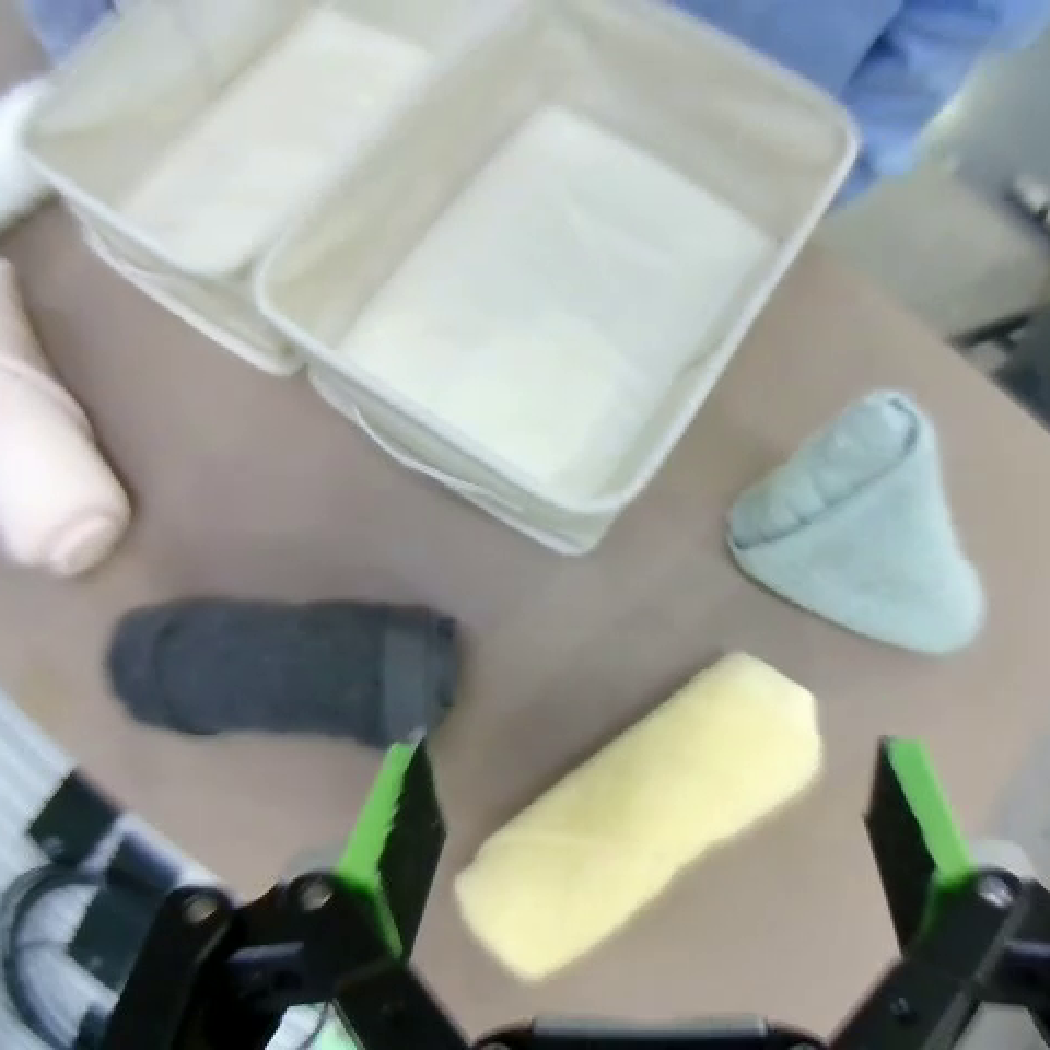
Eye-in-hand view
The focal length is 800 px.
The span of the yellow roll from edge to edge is 8.4 cm.
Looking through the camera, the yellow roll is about 41.3 cm away.
